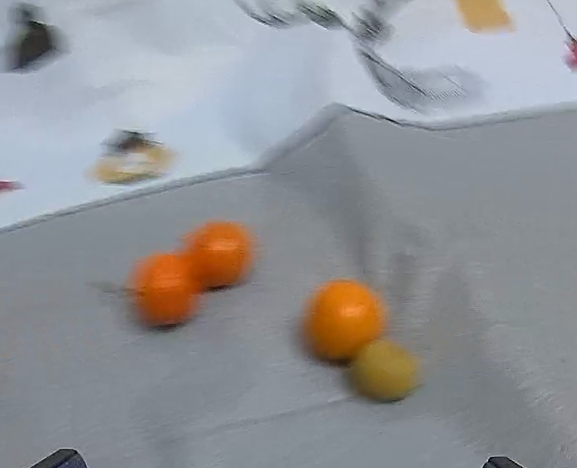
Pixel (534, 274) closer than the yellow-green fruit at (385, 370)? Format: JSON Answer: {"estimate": false}
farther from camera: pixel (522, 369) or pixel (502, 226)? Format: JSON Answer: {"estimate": "pixel (502, 226)"}
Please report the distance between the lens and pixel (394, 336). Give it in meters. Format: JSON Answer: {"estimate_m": 0.295}
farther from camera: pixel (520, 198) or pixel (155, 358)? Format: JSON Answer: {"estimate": "pixel (520, 198)"}
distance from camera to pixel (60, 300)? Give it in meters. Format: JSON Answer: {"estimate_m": 0.338}
